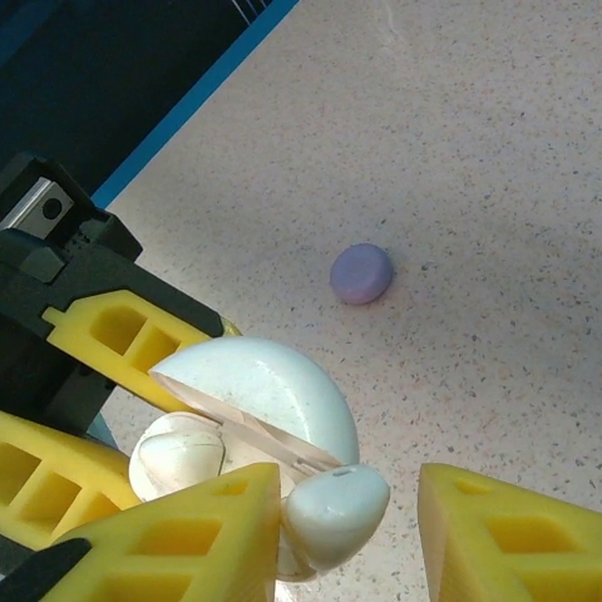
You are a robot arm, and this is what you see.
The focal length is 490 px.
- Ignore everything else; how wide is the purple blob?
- 4.9 cm
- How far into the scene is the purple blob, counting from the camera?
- 37.0 cm
